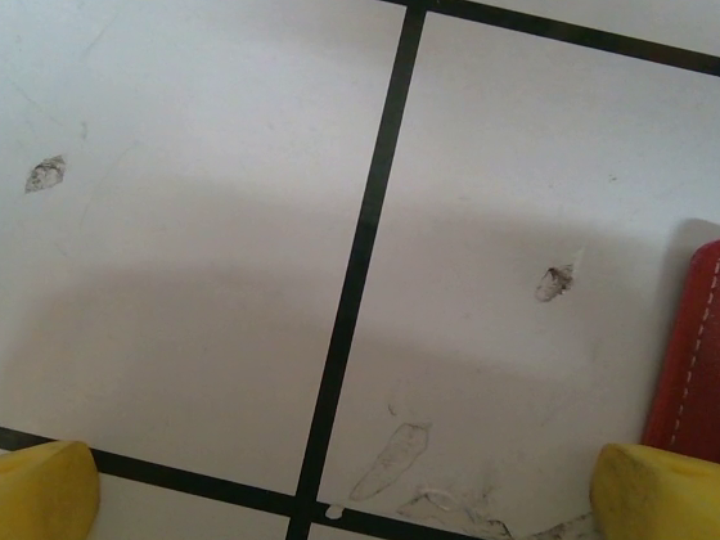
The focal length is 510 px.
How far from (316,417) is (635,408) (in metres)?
0.060

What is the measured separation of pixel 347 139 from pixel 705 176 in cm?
6.9

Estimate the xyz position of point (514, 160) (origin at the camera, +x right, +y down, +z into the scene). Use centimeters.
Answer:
(3.0, -2.1, 9.9)

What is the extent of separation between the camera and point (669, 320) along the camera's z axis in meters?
0.098

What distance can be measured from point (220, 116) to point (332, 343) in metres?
0.049

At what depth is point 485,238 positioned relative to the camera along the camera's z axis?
0.098 metres

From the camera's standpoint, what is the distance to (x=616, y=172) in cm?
10.0

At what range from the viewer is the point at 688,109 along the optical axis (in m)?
0.102

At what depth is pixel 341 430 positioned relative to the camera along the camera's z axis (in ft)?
0.307

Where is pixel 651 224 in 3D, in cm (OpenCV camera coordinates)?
(5.6, -0.9, 9.9)

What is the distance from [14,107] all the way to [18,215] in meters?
0.021

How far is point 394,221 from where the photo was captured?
97 millimetres

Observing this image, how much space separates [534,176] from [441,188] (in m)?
0.018

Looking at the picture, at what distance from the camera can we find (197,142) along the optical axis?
0.097m

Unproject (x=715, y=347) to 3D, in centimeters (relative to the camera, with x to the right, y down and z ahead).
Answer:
(6.4, 1.4, 9.4)

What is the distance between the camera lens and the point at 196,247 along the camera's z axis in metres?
0.095

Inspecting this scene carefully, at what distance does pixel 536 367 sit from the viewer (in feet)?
0.316

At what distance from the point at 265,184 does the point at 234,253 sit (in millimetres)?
14
